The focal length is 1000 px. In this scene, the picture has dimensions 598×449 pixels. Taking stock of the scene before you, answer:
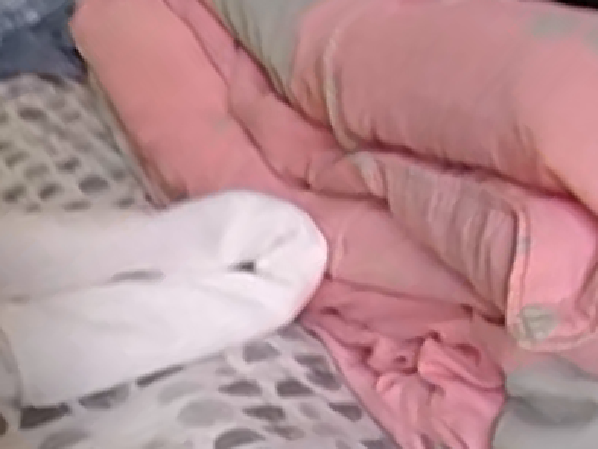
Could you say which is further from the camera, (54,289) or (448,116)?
(54,289)

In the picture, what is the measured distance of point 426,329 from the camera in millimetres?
412

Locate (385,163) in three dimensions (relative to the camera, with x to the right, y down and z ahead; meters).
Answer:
(0.037, -0.026, 0.430)

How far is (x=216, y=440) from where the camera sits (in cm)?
39.0

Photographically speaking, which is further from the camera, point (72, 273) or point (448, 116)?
point (72, 273)

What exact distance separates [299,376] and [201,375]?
0.048 m

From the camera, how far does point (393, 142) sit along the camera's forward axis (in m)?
0.427

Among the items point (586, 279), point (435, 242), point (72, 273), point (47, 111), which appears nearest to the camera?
point (586, 279)

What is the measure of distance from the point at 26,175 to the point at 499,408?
444mm

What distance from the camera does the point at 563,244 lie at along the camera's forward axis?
32.3 cm

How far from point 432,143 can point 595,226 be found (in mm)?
94

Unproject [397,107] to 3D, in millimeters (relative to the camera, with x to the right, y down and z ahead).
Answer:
(41, -49, 414)

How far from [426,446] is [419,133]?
0.424 ft

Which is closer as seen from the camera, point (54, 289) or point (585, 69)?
point (585, 69)

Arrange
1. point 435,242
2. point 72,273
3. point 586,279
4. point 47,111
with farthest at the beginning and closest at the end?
point 47,111 > point 72,273 > point 435,242 > point 586,279

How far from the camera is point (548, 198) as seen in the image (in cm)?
33.3

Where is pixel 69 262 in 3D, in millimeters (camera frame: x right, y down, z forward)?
(-99, 16, 436)

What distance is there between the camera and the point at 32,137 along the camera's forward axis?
2.468ft

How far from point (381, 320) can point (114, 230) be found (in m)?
0.125

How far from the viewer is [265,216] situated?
1.588 feet

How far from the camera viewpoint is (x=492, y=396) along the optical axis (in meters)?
0.376

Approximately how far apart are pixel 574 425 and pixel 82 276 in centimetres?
21.6

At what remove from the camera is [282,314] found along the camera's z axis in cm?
46.3
